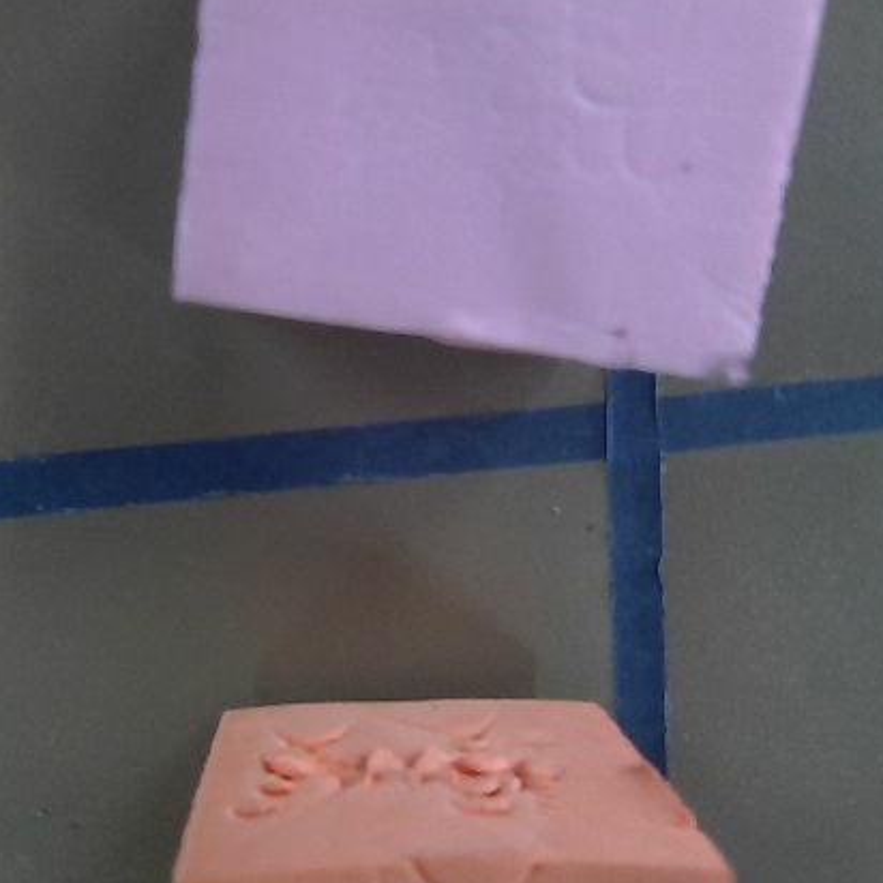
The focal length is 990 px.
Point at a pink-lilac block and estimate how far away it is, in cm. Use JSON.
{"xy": [502, 140], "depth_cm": 10.3}
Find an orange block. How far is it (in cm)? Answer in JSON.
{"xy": [455, 864], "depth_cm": 11.2}
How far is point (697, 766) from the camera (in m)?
0.184
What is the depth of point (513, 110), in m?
0.102
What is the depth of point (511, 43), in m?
0.101
